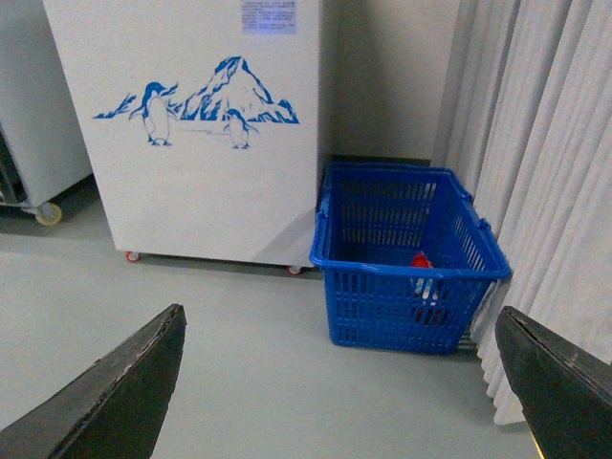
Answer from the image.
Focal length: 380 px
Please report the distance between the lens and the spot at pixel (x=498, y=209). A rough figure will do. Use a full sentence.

The distance between the lens and the spot at pixel (x=498, y=209) is 688 mm.

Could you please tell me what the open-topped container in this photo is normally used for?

It is normally used for holding, storing or carrying items.

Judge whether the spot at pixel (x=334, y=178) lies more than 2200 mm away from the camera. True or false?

false

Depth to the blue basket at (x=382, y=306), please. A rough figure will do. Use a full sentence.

The picture puts the blue basket at (x=382, y=306) at a depth of 735 mm.

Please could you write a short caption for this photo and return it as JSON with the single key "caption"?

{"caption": "A gripper's view of a blue crate beside a white panel with a penguin drawing"}

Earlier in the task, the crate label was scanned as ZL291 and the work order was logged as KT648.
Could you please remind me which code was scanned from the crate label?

It was ZL291.

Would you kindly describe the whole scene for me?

A blue slatted crate with a small red object inside sits on a plain grey floor, next to a large white panel decorated with a blue drawing of penguins and a mountain. A pale, pleated curtain-like surface stands on the right. Two dark, mesh-textured gripper fingers reach in from the lower left and lower right.

